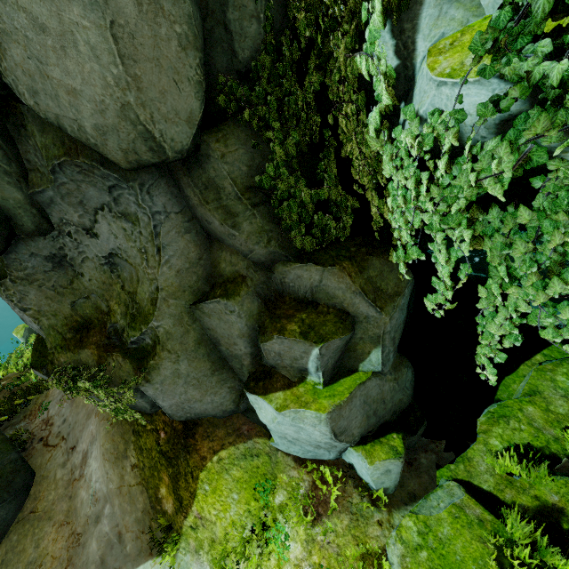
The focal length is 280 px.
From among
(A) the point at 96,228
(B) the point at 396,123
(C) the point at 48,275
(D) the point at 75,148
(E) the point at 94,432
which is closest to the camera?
(B) the point at 396,123

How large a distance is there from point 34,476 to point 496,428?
1325cm

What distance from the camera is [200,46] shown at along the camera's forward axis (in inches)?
154

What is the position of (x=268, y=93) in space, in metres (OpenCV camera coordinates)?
(-0.28, -3.28, 4.89)

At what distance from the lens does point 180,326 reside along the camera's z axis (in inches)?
232

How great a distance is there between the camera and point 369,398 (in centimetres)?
577

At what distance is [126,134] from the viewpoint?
4082mm

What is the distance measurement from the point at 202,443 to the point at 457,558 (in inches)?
209

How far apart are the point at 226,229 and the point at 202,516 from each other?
256 inches

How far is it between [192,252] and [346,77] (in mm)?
3968

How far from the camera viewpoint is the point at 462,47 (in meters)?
2.81

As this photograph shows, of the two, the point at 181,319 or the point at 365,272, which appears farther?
the point at 181,319

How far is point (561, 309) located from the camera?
296 cm

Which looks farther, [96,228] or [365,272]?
[96,228]

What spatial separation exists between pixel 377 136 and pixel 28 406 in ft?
49.2

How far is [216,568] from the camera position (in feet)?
19.4

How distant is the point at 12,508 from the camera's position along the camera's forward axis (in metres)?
8.21

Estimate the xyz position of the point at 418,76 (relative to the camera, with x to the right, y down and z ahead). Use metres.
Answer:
(1.56, -2.43, 3.32)

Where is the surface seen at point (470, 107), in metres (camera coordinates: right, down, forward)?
(1.72, -1.64, 2.62)

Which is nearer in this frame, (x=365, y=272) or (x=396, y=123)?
(x=396, y=123)

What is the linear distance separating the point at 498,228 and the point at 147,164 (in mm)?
4975

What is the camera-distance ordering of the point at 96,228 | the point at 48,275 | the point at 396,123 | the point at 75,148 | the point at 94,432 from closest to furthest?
the point at 396,123
the point at 75,148
the point at 96,228
the point at 48,275
the point at 94,432

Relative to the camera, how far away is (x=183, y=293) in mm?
5820
